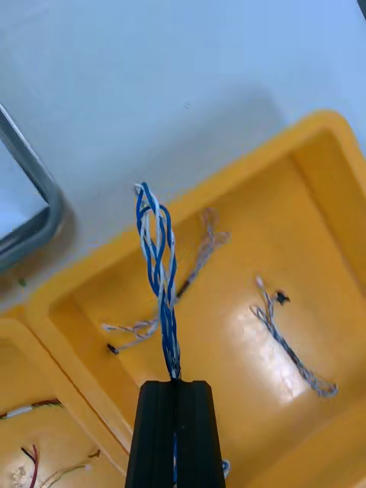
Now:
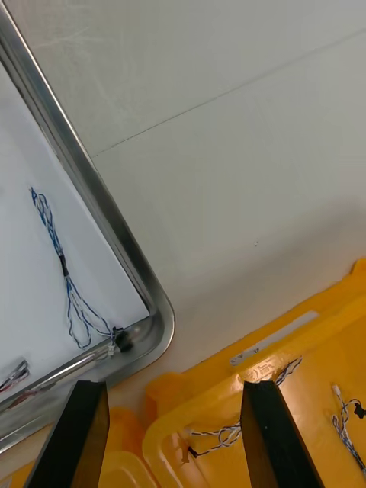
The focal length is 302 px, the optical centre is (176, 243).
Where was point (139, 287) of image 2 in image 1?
[32, 177]
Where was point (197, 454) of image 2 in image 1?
[116, 350]
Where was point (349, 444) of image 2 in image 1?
[280, 339]
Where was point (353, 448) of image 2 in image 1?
[285, 343]
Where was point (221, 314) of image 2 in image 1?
[125, 205]
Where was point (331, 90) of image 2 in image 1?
out of view
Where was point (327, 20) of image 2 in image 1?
out of view
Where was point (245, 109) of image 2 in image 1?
out of view
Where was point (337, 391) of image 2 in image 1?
[259, 282]
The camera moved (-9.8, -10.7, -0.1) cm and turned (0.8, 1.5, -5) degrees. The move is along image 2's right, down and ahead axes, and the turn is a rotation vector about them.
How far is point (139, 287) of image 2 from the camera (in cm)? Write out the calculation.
Same point in image 1: (32, 177)
Lens distortion: small
Corrected for the turn = (32, 177) rotated by (-0.8, -1.5, 5) degrees = (29, 168)
Parallax in y = 168 − 287 = -119 px
Pixels from centre = 168 − 243 = -75 px
Depth = (focal length × move down − pixels from centre × move ahead) ÷ parallax = (302 × (-10.7) − (-75) × (-0.1)) ÷ (-119) = (-3231.4 − 7.5) ÷ (-119) = -3238.9 ÷ (-119) = 27.2 cm
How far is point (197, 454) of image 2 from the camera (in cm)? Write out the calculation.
Same point in image 1: (116, 350)
Lens distortion: small
Corrected for the turn = (116, 350) rotated by (-0.8, -1.5, 5) degrees = (98, 349)
Parallax in y = 349 − 454 = -105 px
Pixels from centre = 349 − 243 = 106 px
Depth = (focal length × move down − pixels from centre × move ahead) ÷ parallax = (302 × (-10.7) − 106 × (-0.1)) ÷ (-105) = (-3231.4 − (-10.6)) ÷ (-105) = -3220.8 ÷ (-105) = 30.7 cm
